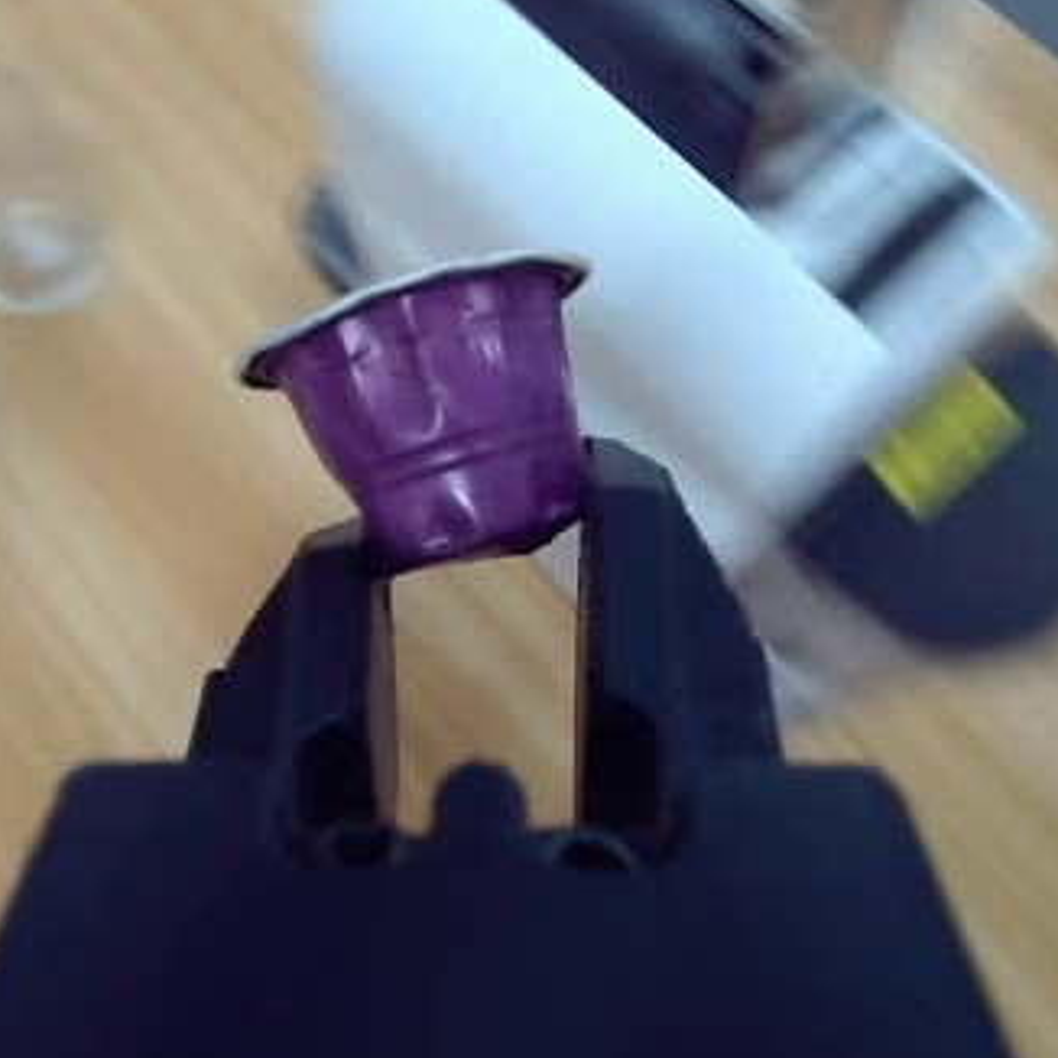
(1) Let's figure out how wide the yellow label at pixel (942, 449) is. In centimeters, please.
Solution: 2.3 centimeters
